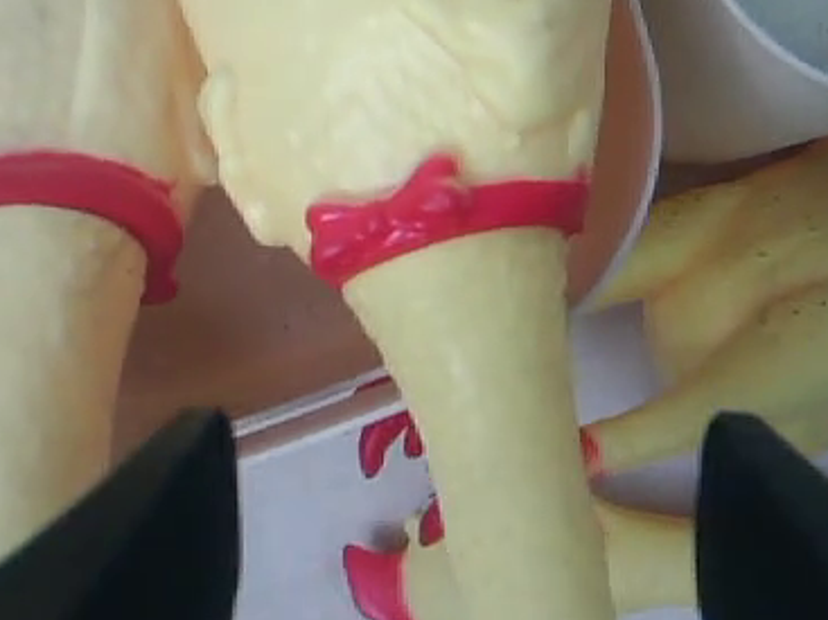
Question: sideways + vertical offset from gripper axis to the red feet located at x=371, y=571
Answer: 2.9 cm to the left; 14.8 cm down

